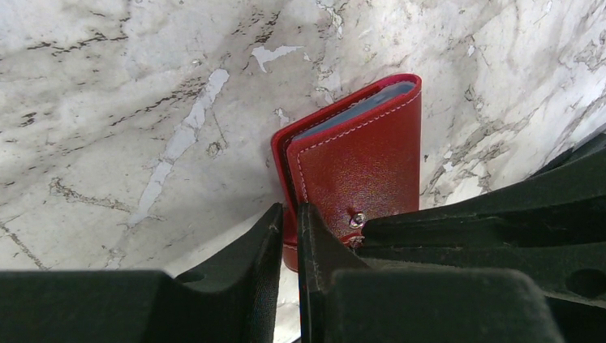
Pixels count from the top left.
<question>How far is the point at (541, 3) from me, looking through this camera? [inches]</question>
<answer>8.6 inches</answer>
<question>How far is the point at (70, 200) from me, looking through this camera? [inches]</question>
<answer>4.3 inches</answer>
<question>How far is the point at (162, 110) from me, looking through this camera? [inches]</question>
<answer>4.5 inches</answer>
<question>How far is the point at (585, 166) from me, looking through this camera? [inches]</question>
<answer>4.3 inches</answer>
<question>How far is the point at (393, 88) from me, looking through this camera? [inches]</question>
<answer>6.2 inches</answer>
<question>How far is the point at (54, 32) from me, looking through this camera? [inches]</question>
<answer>3.5 inches</answer>
